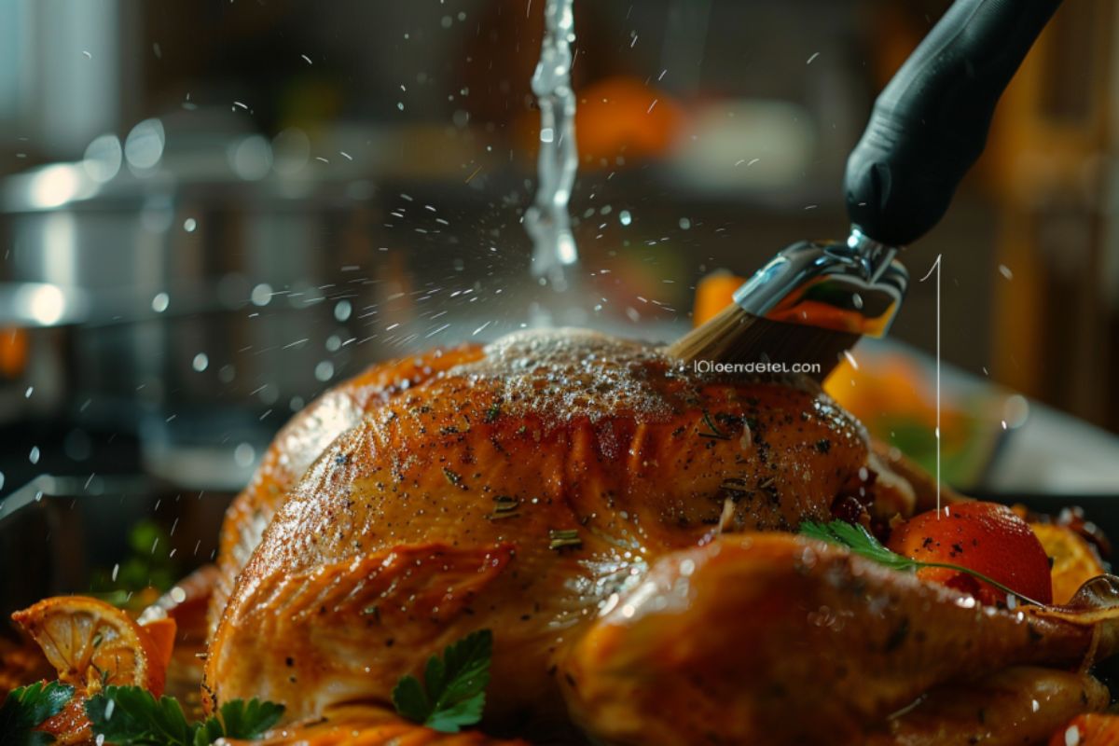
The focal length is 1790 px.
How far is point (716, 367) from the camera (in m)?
0.436
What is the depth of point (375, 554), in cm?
39.2
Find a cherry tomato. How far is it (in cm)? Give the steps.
Location: (977, 550)
Endpoints: (895, 527), (1048, 572)
Apparent span = √((1048 - 895)² + (572 - 527)²) = 159 px
Actual span ≈ 3.8 cm
Distance from the camera = focal length · actual span / apparent span = 1790 · 3.8 / 159 = 42.8 cm
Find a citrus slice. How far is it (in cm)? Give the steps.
Location: (94, 644)
Endpoints: (16, 612), (164, 676)
Apparent span = √((164 - 16)² + (676 - 612)²) = 161 px
Actual span ≈ 3.9 cm
Distance from the camera = focal length · actual span / apparent span = 1790 · 3.9 / 161 = 43.4 cm
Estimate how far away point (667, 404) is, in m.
0.419
